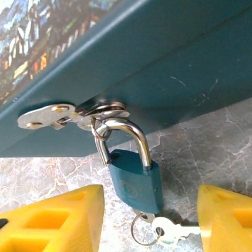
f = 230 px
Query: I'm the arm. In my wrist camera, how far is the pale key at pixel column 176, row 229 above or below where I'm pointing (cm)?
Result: down by 2.4 cm
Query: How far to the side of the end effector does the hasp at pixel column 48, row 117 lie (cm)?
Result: left by 3.0 cm
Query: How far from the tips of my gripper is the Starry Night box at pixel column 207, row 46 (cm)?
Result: about 6.4 cm
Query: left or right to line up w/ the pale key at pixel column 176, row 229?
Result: right
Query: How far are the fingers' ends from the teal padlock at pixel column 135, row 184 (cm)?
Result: about 0.8 cm
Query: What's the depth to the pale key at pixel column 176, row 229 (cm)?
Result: about 10.6 cm
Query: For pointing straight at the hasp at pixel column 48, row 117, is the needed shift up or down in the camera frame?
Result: up
